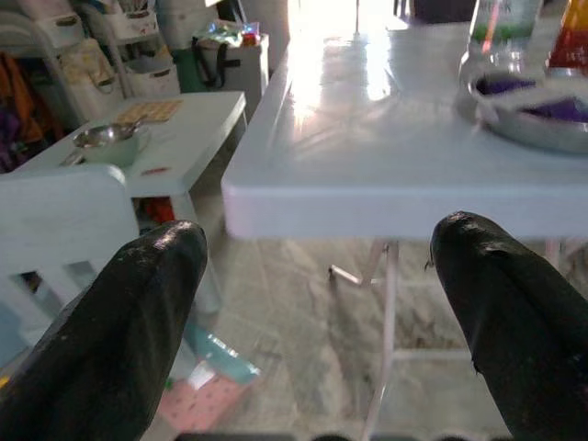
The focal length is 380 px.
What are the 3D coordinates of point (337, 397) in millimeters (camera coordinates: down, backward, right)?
(414, -855, 93)

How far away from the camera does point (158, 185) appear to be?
0.833m

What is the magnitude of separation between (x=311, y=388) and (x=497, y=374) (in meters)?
0.883

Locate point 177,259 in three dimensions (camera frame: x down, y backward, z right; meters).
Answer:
(0.009, -0.081, -0.026)

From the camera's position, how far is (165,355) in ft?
0.248

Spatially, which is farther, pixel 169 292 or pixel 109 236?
pixel 109 236

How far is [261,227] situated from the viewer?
9.56 inches

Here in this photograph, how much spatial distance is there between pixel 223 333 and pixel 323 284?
326 millimetres

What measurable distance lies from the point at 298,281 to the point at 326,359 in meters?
0.275

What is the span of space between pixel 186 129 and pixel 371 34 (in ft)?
1.879

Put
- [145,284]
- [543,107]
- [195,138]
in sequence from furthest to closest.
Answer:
[195,138] → [543,107] → [145,284]

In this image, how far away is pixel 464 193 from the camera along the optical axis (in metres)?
0.226

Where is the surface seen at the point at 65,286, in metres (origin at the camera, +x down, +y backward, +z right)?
(0.118, -0.641, -0.405)

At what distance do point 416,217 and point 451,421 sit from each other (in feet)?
2.533

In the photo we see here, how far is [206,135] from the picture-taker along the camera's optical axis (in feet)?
3.323

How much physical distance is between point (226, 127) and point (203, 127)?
0.073 m

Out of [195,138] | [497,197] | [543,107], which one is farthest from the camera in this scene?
[195,138]

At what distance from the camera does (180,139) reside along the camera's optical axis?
1005 mm

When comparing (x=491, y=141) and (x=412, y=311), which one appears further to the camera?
(x=412, y=311)

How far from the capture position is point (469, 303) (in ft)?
0.263

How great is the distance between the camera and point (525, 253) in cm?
7.2

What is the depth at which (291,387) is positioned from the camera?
878 millimetres

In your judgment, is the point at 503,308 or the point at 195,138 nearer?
the point at 503,308
